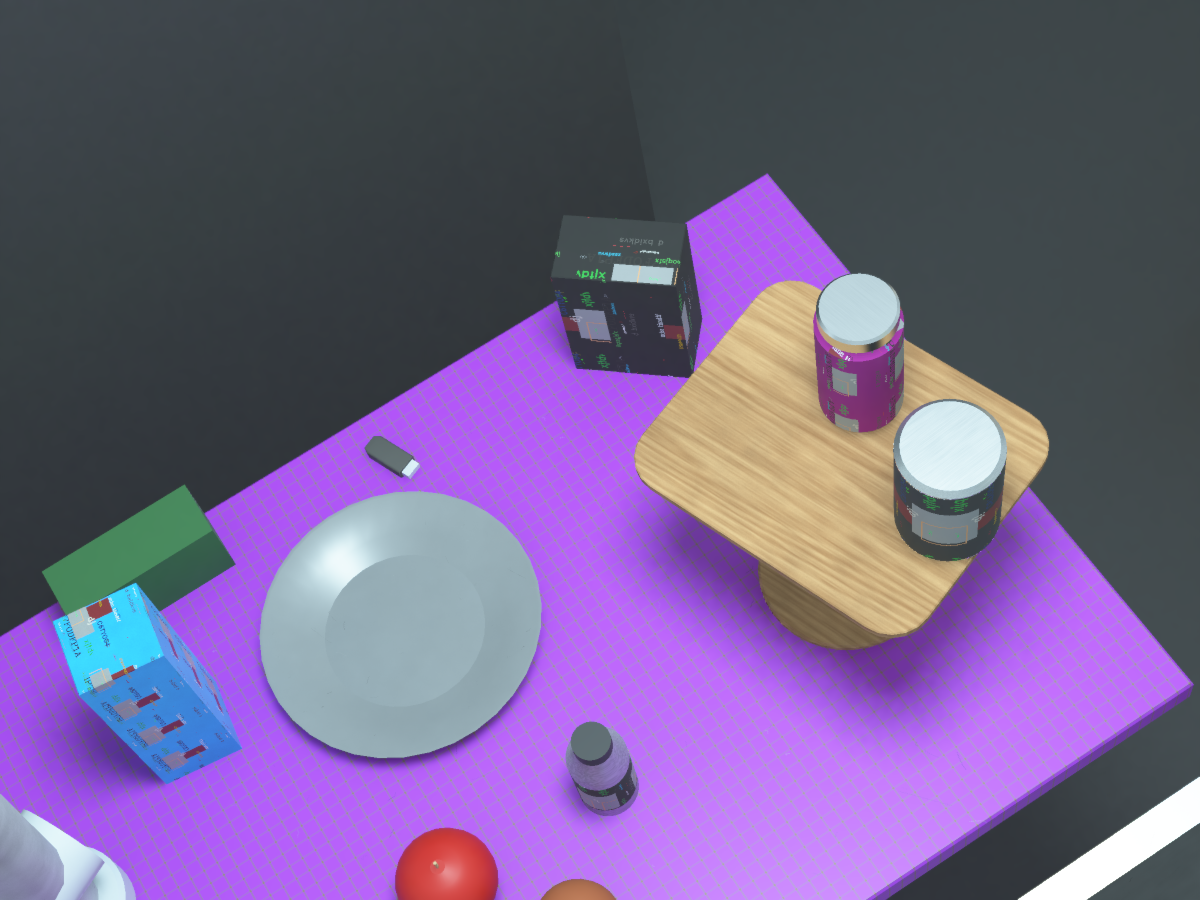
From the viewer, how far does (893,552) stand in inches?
58.98

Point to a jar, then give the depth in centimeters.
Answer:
(859,352), 143.7 centimeters

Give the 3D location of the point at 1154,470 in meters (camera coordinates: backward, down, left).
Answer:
(-2.669, 0.026, -0.692)

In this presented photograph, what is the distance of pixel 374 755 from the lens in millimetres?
1685

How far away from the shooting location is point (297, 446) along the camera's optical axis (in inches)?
94.04

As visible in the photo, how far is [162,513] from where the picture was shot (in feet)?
5.756

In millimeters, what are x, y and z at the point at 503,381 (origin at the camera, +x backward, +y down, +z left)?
(-1850, -59, 83)

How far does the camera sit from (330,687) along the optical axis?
1734mm

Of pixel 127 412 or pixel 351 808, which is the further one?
pixel 127 412

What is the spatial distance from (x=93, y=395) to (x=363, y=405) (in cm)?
37.0

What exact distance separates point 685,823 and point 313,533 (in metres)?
0.396

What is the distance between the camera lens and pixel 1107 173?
2.871 metres

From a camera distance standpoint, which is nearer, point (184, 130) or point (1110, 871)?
point (1110, 871)

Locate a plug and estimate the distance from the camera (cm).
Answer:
(391, 457), 181.7 cm

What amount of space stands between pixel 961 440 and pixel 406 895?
54.3 cm

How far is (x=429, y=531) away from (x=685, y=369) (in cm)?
25.6

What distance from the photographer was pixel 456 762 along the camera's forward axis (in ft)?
5.574

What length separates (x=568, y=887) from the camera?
1.581 metres

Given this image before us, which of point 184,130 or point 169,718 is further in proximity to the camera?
point 184,130
